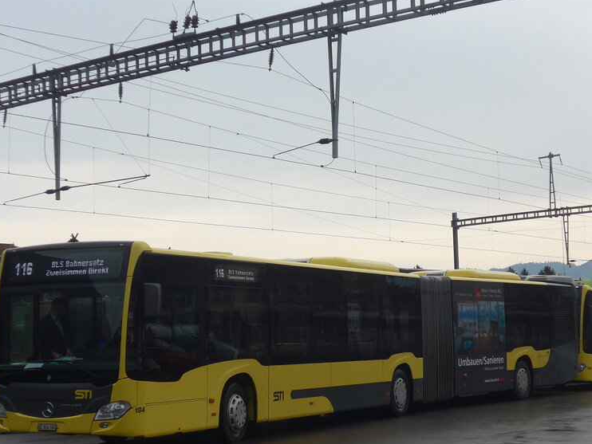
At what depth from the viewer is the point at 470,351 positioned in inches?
896

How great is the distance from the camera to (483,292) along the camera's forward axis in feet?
77.6

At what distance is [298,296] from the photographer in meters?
17.4

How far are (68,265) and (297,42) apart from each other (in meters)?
7.89

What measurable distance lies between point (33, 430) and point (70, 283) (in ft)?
6.46

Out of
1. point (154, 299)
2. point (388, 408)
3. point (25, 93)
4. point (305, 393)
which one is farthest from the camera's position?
point (25, 93)

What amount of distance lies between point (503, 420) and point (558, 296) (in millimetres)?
9012

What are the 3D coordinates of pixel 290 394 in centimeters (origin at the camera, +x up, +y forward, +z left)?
(-277, 1668, 8)

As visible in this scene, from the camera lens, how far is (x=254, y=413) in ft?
51.8

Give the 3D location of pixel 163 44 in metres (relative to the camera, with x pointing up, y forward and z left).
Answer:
(3.71, 21.99, 2.74)

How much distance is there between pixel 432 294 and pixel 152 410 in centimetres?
953

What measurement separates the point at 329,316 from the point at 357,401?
1.71m

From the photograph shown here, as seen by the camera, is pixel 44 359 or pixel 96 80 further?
pixel 96 80

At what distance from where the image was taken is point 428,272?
22.9 metres

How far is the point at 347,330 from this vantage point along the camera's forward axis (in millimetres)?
18570

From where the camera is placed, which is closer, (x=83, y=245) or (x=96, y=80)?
(x=83, y=245)

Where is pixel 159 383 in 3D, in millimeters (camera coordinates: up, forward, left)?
(-2124, 13755, 1798)

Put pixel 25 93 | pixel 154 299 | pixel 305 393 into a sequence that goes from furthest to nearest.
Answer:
1. pixel 25 93
2. pixel 305 393
3. pixel 154 299

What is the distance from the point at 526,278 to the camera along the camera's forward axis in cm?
2686

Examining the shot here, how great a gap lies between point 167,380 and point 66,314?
159cm

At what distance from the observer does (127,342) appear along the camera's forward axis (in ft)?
44.1

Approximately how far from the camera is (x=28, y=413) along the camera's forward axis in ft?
44.6

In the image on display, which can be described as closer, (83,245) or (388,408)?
(83,245)
